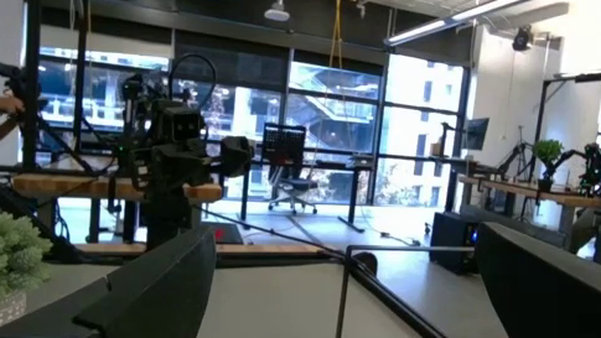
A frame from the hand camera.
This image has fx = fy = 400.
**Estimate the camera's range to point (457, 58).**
Its depth is about 457 centimetres.

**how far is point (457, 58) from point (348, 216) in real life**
Somewhere around 224 centimetres.

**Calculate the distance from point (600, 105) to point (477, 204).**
Just about 175 centimetres.

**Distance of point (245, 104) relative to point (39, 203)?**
approx 257 centimetres

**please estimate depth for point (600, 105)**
I'd say 394 centimetres.

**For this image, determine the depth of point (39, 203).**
That's 188 centimetres.

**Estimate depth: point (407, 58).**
Point (407, 58) sits about 450 centimetres away.

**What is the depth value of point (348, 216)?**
Depth: 402 centimetres.

